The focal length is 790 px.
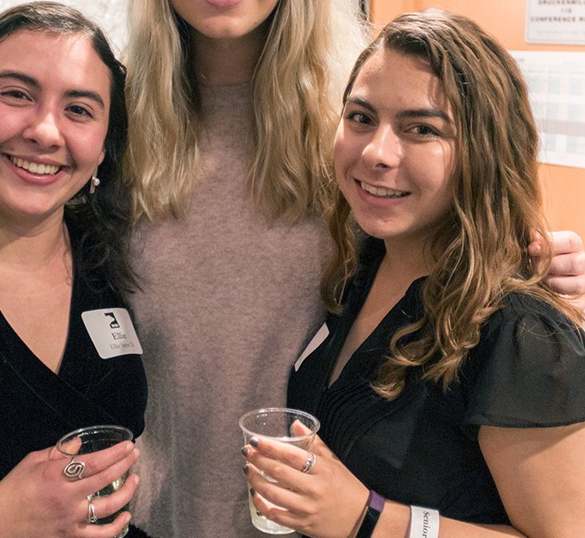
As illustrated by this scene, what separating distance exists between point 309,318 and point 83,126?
0.53 m

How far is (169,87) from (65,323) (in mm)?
496

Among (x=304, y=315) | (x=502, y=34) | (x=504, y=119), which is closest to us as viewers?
(x=504, y=119)

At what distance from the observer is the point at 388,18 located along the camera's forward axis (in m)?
3.17

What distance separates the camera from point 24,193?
4.00 ft

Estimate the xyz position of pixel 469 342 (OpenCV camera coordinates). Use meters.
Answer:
(0.24, 0.10, 1.09)

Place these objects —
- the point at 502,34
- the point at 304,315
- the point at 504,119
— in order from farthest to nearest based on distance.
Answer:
the point at 502,34
the point at 304,315
the point at 504,119

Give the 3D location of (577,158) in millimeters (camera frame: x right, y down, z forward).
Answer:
(964, -376, 2705)

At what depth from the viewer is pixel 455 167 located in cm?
115

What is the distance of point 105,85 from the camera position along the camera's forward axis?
1331 mm

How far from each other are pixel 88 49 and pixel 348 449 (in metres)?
0.77

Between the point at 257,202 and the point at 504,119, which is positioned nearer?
the point at 504,119

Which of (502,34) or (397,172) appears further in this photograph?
(502,34)

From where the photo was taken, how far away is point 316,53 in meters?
1.54

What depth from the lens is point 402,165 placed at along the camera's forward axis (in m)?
1.16

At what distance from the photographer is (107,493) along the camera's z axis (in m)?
1.16

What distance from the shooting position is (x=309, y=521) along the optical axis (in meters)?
1.05

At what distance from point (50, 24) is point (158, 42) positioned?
11.3 inches

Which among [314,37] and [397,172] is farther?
[314,37]

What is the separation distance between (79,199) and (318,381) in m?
0.57

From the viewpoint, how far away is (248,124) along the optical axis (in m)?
1.53

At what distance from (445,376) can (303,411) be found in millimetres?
296

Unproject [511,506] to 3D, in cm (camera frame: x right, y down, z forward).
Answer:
(29, 32, 110)
